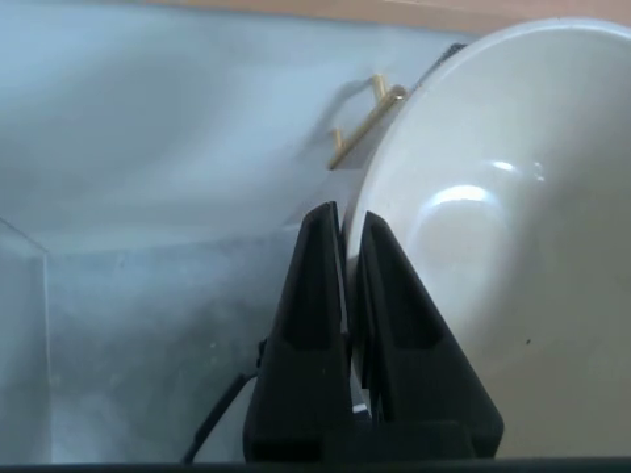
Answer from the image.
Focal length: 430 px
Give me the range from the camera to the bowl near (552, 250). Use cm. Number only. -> 17.2
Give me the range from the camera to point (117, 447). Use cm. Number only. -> 80.2
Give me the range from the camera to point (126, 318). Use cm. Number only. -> 83.6
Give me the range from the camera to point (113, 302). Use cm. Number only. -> 83.2
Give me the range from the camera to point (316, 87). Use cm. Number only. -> 27.2
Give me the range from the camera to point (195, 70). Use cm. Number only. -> 22.6
